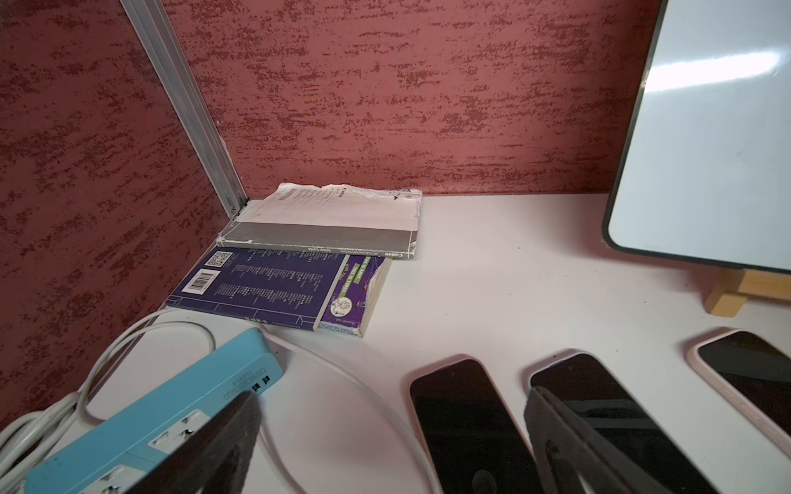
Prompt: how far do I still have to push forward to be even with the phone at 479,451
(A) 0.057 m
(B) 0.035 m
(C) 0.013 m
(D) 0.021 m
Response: A

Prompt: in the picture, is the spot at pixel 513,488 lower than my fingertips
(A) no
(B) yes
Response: B

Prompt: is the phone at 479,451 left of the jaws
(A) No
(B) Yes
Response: A

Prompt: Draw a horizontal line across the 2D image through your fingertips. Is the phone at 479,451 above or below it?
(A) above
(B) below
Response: B

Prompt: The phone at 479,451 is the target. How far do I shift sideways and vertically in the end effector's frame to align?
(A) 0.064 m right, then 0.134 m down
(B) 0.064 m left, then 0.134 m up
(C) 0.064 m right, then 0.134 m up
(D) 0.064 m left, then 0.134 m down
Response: A

